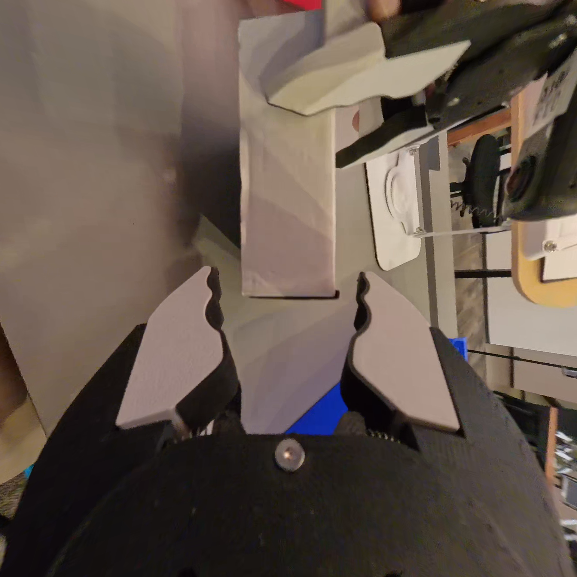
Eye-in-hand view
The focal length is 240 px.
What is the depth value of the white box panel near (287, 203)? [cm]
13.1 centimetres
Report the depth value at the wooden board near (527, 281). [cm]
27.6 centimetres
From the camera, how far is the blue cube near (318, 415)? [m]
0.259 metres
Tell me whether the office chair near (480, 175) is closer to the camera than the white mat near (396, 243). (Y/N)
N
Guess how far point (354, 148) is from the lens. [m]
0.214 metres
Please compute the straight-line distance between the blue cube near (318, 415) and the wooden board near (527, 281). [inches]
11.1 inches
